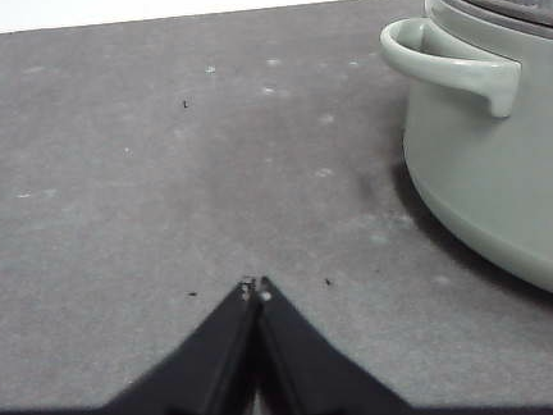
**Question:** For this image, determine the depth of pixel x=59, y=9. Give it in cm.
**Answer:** 70.9

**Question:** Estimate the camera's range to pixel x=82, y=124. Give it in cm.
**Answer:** 48.8

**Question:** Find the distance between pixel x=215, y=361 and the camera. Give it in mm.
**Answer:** 92

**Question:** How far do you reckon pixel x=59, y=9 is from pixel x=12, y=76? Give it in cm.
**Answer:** 16.4

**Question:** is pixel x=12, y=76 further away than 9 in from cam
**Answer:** yes

